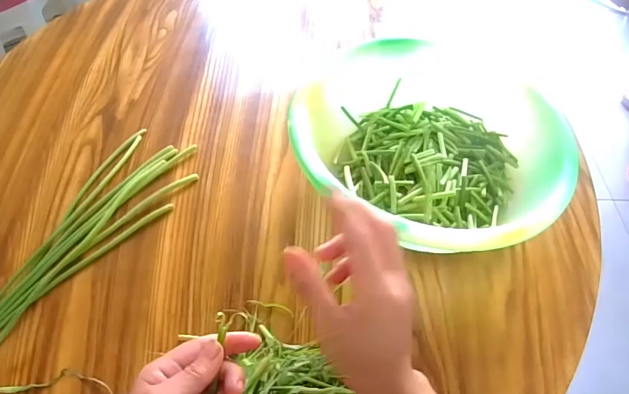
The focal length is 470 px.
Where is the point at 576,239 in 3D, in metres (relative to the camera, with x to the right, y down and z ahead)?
(0.300, 0.037, 0.474)

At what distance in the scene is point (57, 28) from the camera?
758 millimetres

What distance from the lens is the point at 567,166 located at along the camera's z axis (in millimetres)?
417

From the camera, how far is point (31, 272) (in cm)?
46.1

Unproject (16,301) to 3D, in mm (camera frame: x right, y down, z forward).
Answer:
(-341, 96, 439)

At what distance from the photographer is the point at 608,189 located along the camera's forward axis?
140.2cm

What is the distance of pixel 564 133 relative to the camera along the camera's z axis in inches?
17.49

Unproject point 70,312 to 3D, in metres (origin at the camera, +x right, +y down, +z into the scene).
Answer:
(-0.262, 0.108, 0.435)

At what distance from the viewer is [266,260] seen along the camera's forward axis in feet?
1.50

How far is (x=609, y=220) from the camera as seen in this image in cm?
133.8

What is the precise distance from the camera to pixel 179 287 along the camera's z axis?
0.45 m

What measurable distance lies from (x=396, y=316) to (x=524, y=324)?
208mm

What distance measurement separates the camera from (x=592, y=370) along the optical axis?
1.07 meters
